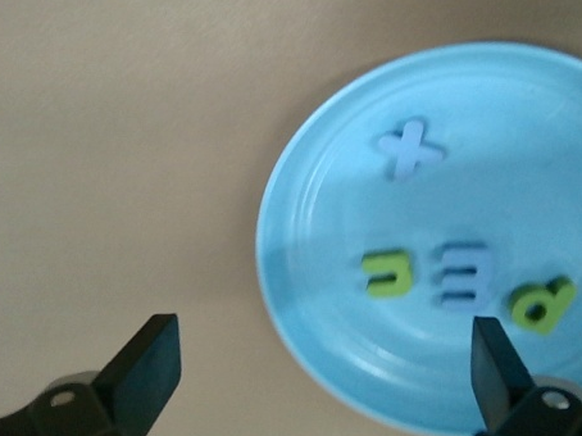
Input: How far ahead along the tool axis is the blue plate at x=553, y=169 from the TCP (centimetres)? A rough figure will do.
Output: about 7 cm
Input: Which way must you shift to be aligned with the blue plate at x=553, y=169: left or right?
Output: right
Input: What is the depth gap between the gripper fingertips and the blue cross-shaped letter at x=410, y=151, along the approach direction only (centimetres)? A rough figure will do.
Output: about 7 cm
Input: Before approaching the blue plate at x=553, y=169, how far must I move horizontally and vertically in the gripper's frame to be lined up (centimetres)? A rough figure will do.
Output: 10 cm to the right, 5 cm up
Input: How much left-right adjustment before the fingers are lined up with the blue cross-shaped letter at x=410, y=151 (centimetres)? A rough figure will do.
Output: 4 cm to the right
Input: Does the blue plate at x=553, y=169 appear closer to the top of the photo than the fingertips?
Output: yes
